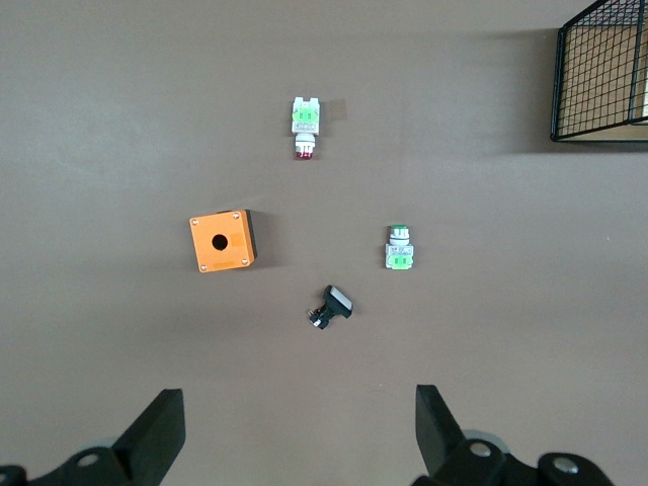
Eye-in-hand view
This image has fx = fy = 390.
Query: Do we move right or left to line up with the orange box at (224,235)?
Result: left
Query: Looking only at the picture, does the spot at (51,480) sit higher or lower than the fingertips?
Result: lower
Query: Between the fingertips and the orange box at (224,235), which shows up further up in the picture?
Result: the orange box at (224,235)
